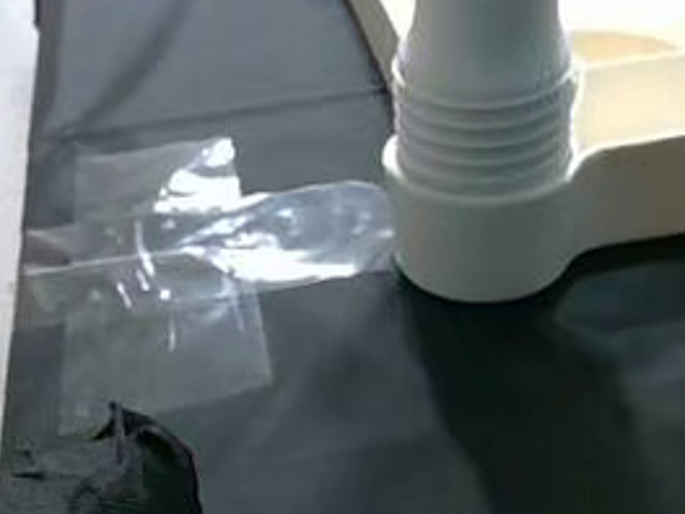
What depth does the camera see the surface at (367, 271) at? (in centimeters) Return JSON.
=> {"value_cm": 32.8}
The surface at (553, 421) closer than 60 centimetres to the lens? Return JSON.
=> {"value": true}
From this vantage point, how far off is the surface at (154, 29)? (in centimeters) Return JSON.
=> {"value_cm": 50.9}
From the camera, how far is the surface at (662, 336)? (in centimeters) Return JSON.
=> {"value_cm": 29.1}
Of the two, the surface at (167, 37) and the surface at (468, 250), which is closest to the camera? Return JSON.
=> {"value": "surface at (468, 250)"}
